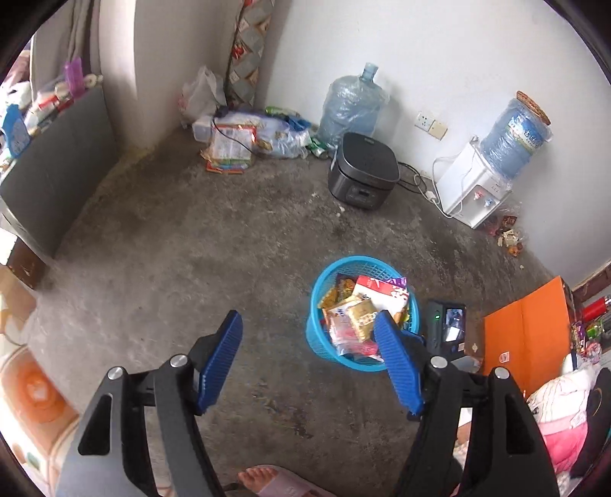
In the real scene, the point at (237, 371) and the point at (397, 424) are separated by 49.5 centimetres, point to point.
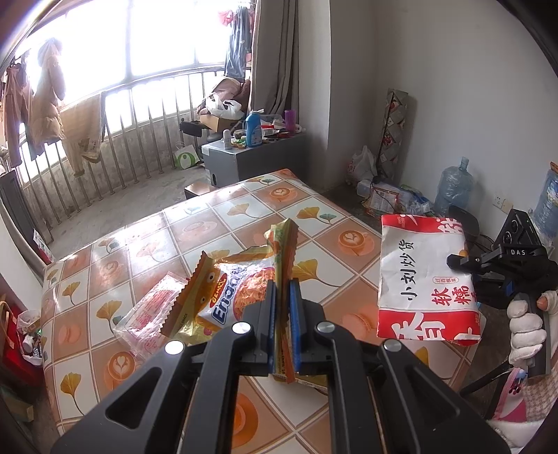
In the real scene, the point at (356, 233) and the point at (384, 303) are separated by 18.9 centimetres, point to point.
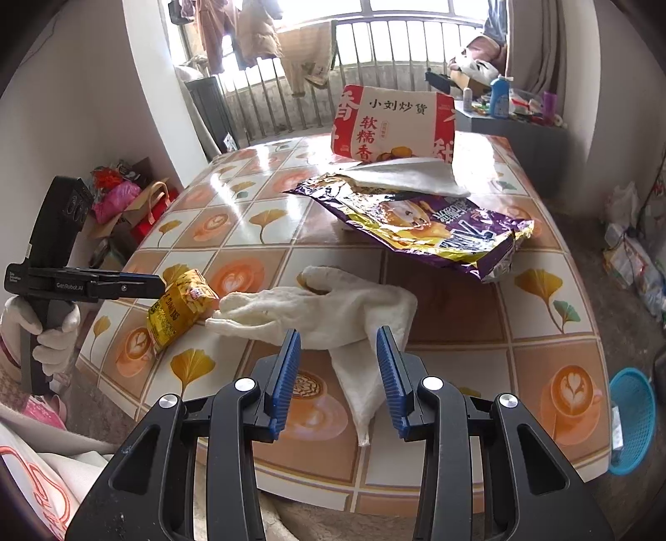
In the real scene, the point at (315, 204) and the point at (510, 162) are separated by 33.1 centimetres, point to point.
